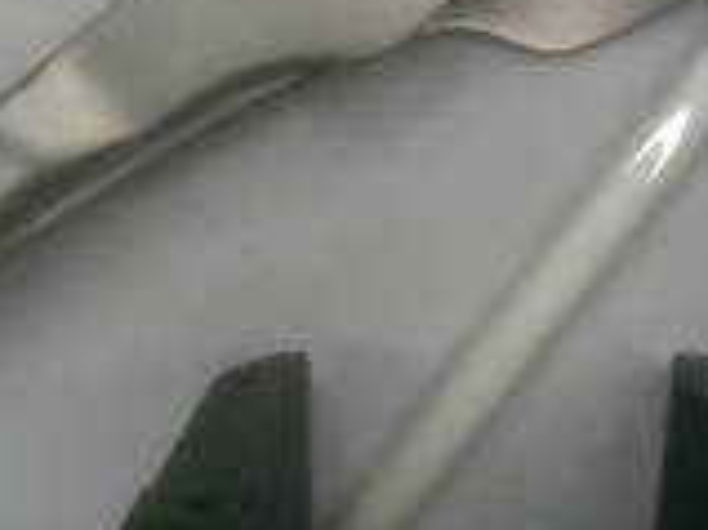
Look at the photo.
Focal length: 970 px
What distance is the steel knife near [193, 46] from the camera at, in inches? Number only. 3.9
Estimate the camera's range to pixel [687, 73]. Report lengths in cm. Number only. 10.8
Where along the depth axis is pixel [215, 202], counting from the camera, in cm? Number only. 11.0
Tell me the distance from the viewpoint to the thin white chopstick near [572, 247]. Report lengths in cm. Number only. 10.7
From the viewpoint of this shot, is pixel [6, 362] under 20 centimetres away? yep
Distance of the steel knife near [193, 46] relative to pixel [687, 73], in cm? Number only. 5.3
